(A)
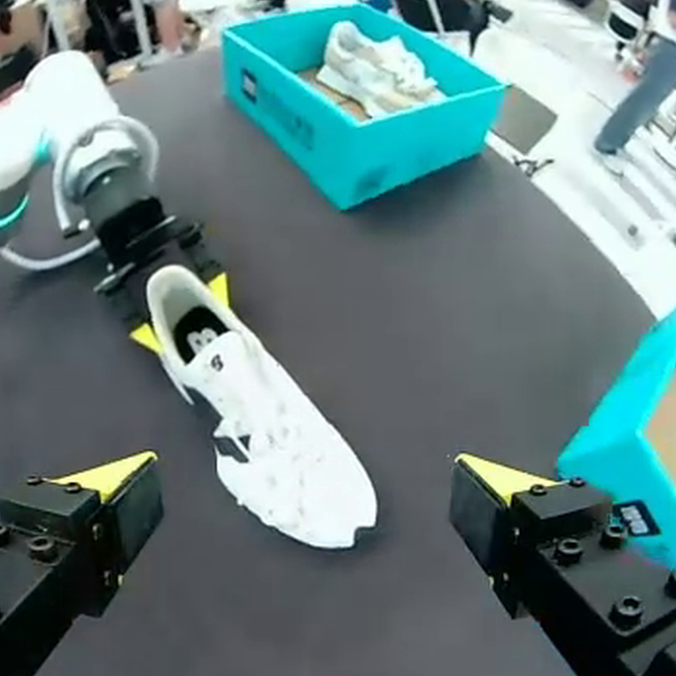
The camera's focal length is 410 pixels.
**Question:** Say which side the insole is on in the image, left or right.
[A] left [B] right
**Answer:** A

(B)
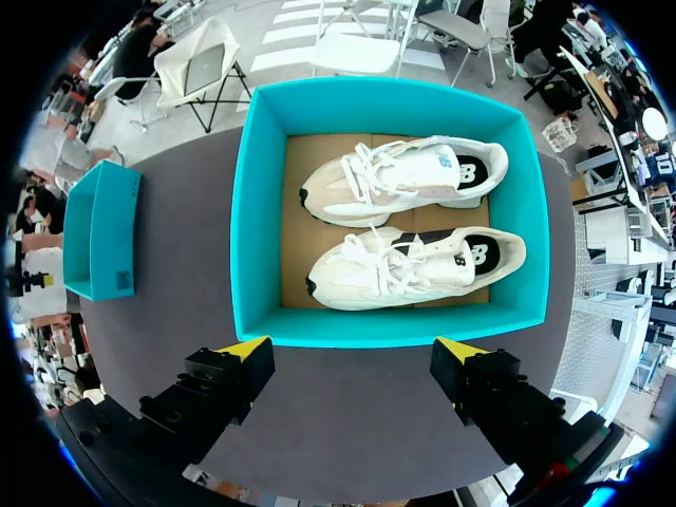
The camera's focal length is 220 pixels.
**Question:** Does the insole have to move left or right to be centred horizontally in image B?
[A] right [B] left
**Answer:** B

